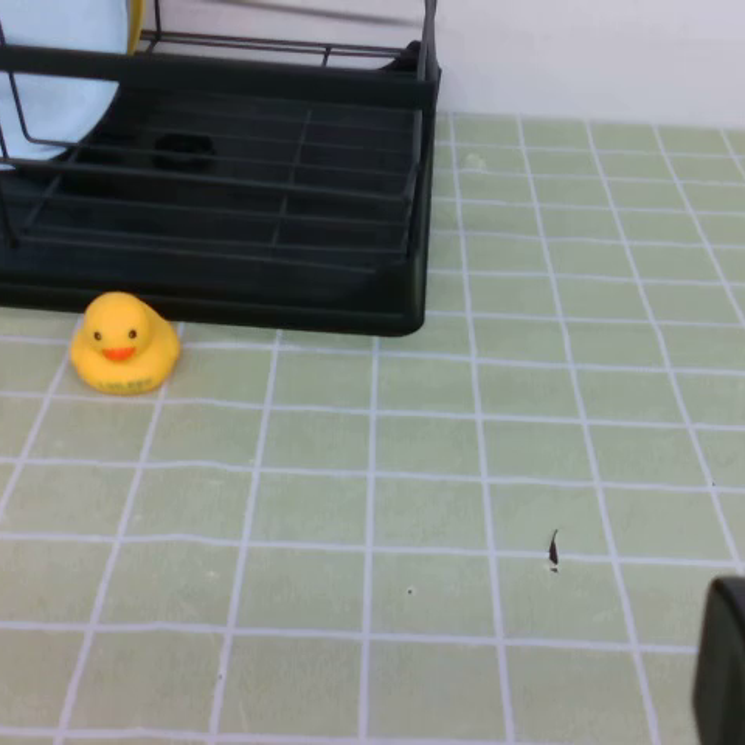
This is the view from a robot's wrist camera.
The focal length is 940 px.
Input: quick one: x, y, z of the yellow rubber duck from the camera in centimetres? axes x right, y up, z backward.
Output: (-11.9, 2.0, -41.6)
